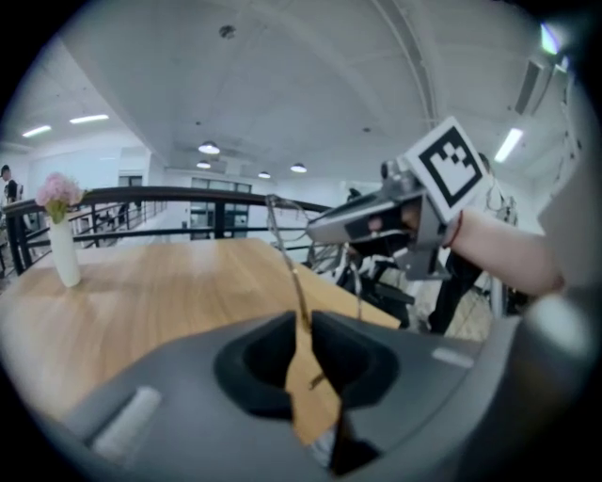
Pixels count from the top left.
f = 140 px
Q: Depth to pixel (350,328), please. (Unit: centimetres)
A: That's 6.8 cm.
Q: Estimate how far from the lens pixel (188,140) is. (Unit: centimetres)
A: Maybe 346.5 cm.
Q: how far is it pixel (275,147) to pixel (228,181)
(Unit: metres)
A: 2.872 m or so.
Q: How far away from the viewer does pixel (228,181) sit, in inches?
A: I'd estimate 234.2 in.
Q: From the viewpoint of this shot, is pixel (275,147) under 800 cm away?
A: yes
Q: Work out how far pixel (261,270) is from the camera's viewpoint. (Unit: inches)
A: About 18.2 in from the camera.
